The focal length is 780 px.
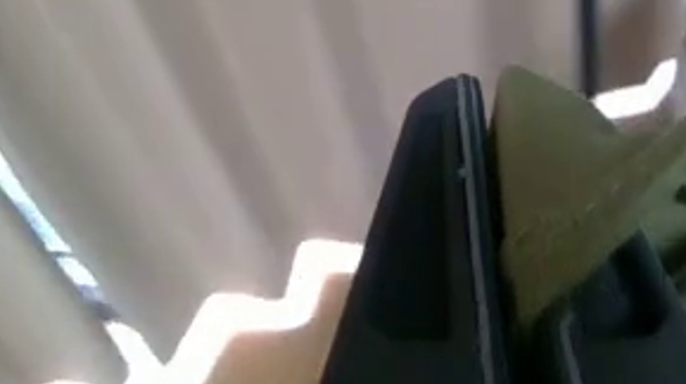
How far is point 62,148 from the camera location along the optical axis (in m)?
0.899

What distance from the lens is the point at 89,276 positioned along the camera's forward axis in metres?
1.017

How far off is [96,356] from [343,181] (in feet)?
1.332

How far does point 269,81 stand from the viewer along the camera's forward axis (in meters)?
0.948

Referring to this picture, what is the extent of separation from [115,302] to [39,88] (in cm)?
32.8

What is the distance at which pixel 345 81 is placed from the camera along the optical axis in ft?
3.244

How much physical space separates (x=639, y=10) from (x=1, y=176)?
92.8 cm

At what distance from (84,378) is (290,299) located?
300 millimetres

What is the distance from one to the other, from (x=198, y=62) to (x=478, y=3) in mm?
375

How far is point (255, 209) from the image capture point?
1.063 m

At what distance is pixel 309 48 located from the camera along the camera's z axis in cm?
92.8

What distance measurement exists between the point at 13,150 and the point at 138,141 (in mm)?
132

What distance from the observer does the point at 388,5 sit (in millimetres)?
963

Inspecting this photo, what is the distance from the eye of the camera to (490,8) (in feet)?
3.368

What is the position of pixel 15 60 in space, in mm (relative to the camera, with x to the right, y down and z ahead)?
(-330, -136, 819)

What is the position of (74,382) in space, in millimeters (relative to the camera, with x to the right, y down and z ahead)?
(-370, 262, 1151)

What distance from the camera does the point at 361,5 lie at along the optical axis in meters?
0.946

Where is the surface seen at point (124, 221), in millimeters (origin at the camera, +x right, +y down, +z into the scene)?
(-267, 33, 1000)
